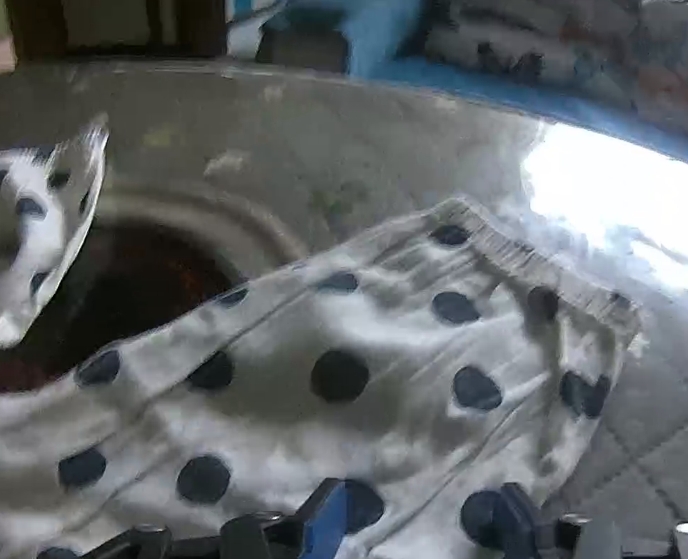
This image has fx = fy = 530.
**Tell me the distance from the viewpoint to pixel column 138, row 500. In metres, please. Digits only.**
0.160

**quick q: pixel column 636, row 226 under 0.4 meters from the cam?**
yes

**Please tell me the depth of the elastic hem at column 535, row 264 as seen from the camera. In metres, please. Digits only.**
0.231

